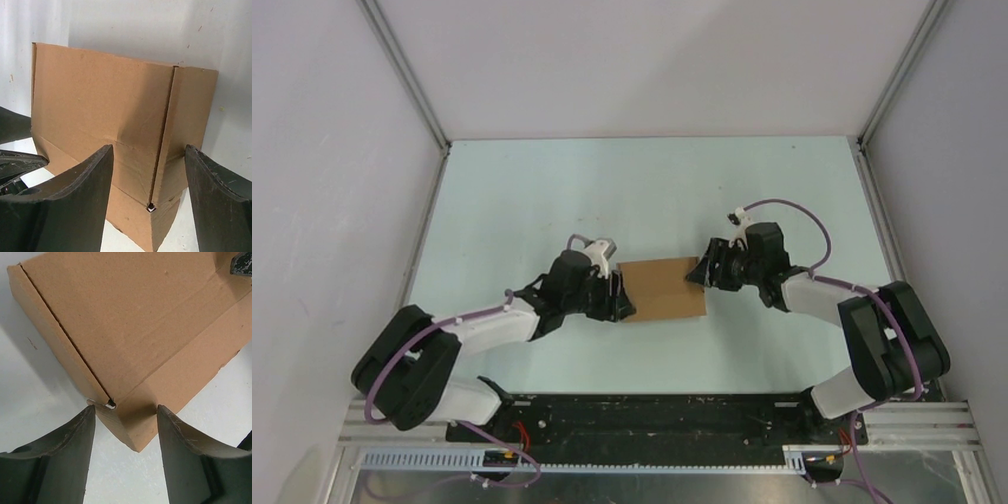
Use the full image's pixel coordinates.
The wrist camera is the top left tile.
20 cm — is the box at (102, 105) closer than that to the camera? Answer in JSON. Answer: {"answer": true}
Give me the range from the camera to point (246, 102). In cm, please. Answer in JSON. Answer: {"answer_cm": 14.3}
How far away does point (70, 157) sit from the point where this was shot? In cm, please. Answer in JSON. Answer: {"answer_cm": 21.7}
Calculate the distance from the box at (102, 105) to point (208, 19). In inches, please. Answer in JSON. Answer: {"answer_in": 3.9}
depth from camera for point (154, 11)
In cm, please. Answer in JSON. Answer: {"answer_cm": 18.8}
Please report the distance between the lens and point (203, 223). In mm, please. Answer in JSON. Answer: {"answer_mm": 93}
